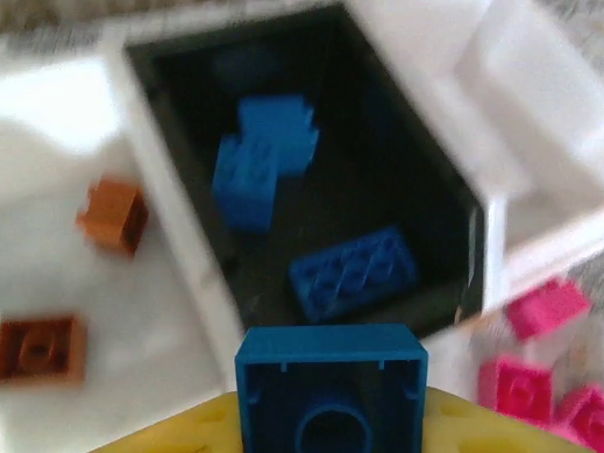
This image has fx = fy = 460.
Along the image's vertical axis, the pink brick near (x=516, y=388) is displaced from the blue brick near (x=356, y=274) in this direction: down.
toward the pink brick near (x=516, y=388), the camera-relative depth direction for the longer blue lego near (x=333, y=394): farther
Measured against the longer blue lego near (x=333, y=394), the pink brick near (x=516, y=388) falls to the right in the image.
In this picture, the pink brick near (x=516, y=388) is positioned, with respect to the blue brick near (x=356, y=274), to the right.
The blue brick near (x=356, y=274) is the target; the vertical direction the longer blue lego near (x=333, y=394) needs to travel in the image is up.
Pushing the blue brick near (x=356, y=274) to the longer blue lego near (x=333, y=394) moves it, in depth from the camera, closer
